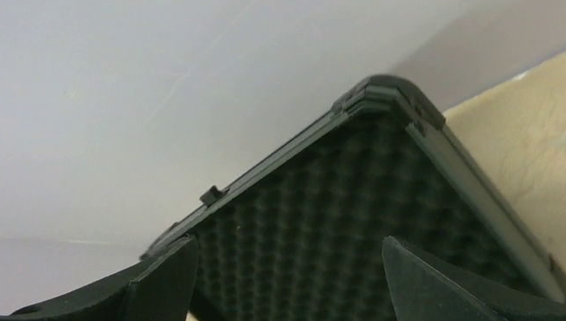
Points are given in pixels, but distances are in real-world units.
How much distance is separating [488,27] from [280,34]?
157mm

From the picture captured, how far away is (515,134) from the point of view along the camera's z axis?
32.1 cm

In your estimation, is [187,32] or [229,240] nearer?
[187,32]

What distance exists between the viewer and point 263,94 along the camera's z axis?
336 mm

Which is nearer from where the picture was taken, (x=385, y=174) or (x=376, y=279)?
(x=385, y=174)

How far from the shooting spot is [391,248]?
13.5 centimetres

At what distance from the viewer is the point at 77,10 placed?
0.763ft

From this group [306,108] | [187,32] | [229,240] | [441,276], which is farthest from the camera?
[306,108]

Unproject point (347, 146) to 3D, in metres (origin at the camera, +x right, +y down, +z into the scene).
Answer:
(0.040, -0.009, 0.233)

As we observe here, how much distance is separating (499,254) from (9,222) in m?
0.657

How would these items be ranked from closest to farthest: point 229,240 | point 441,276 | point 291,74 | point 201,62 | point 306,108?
point 441,276 → point 201,62 → point 291,74 → point 229,240 → point 306,108

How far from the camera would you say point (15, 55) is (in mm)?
265

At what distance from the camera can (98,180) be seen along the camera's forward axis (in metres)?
0.478

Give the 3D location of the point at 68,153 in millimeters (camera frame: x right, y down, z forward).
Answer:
(-229, -7, 408)

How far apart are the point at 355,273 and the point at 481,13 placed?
0.216 m

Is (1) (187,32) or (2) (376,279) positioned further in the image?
(2) (376,279)

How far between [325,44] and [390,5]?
0.180 feet

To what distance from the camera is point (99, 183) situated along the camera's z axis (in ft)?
1.607

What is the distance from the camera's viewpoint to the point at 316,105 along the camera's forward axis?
0.359 metres

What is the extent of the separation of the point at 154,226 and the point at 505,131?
0.564m

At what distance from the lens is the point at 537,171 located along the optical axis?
11.96 inches

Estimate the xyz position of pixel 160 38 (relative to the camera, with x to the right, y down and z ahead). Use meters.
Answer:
(-0.085, -0.084, 0.262)

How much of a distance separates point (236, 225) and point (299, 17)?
173 millimetres
